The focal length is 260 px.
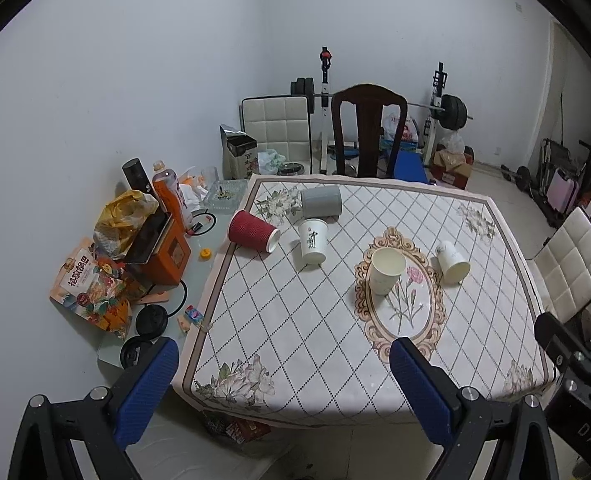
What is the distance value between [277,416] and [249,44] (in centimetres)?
197.9

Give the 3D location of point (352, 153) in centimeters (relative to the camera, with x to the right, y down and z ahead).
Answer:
(54.6, -83.2, 234.9)

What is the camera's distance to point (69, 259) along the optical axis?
400 mm

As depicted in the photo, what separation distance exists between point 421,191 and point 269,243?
560 mm

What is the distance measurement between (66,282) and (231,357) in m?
0.40

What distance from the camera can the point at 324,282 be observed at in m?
0.57

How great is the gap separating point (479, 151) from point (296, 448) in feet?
10.32

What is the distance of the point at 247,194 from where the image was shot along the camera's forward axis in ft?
2.67

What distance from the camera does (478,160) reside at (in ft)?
7.62

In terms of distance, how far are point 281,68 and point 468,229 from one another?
81.82 inches

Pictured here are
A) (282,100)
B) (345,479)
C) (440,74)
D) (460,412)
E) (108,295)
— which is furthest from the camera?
(440,74)

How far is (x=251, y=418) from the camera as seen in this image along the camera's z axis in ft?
1.49

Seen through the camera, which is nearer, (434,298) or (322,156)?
(434,298)

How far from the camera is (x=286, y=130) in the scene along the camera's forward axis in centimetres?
145.8

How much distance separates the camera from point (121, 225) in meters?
0.51

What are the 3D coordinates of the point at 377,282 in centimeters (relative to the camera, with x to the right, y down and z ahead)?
(16.9, 8.6, 50.8)

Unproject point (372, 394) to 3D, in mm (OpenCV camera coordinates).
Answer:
(143, 273, 389)

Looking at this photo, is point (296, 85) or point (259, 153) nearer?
point (259, 153)

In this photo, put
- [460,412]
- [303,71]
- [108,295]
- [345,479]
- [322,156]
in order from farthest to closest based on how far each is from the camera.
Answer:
[322,156], [303,71], [345,479], [108,295], [460,412]

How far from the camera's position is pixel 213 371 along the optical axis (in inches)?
17.02

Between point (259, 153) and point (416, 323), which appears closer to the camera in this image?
point (416, 323)

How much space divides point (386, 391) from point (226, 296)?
1.288 ft

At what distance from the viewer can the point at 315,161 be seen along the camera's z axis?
7.744ft
